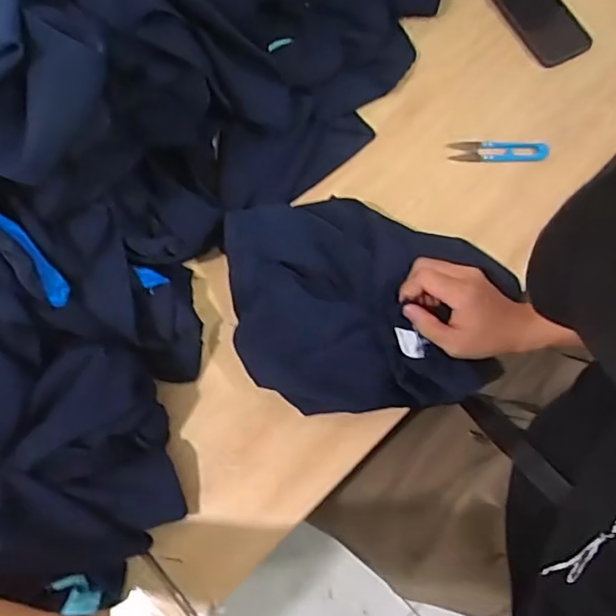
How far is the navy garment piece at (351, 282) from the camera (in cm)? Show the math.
Edges: (230, 295), (521, 295)
True size: about 31.8 cm
Size in the image = 521 - 230 = 291 px
Focal length: about 550 px
Depth = focal length * true size / size in the image = 550 * 31.8 / 291 = 60.1 cm
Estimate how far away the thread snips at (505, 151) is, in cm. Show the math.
Edges: (447, 147), (550, 149)
True size: about 12.7 cm
Size in the image = sqrt((550 - 447)^2 + (149 - 147)^2) = 103 px
Depth = focal length * true size / size in the image = 550 * 12.7 / 103 = 67.8 cm
